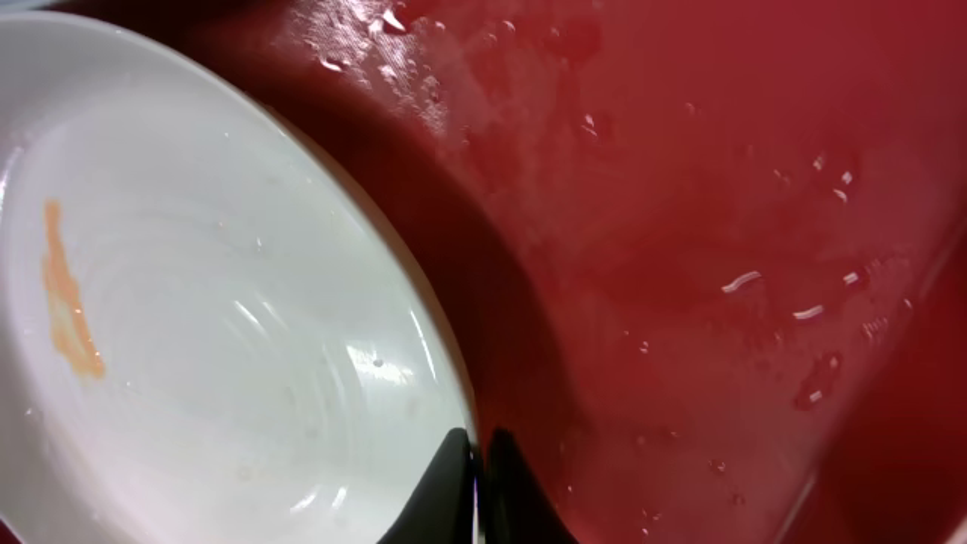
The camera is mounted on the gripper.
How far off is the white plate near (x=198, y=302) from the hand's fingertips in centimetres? Approximately 7.9 centimeters.
